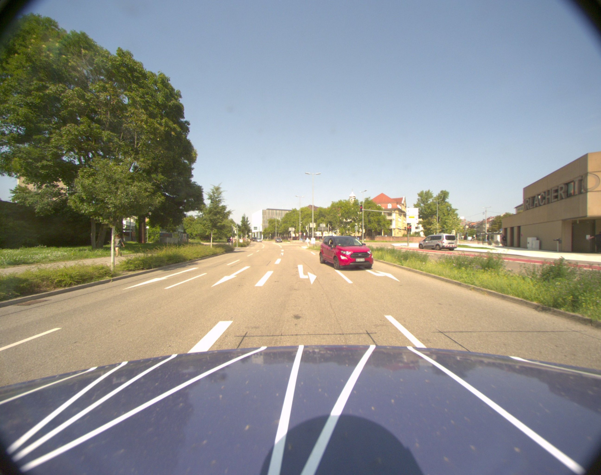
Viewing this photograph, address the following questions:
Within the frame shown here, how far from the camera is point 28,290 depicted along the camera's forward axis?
237 inches

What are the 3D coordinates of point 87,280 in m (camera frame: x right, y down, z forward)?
(-7.64, 1.47, 7.54)

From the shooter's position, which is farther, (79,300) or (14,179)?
(14,179)

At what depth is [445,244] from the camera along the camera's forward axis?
22.3 metres

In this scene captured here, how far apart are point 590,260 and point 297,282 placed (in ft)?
66.2

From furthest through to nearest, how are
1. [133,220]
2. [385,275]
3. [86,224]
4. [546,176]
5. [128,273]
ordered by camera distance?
[86,224], [546,176], [128,273], [133,220], [385,275]

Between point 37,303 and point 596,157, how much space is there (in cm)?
3135

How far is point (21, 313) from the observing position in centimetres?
520

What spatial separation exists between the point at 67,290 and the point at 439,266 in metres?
13.9

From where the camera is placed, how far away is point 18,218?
69.8 feet

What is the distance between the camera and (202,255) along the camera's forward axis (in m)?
16.6

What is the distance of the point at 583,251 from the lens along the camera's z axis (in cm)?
1760

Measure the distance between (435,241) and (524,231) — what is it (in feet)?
43.2

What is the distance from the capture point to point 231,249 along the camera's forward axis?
2493 centimetres

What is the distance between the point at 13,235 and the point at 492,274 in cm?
3413

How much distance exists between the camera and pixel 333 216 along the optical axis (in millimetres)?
79964

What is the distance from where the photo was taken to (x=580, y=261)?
13797 millimetres

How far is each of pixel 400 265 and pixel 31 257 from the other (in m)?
22.0

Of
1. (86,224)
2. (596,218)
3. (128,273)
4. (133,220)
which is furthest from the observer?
(86,224)

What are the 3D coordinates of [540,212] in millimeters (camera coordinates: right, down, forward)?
(25200, -2892, 22308)

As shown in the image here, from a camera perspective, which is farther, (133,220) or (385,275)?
(133,220)

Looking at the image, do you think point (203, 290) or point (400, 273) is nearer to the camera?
point (203, 290)

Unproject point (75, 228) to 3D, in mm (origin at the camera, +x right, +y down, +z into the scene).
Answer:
(-26037, -1360, 24350)
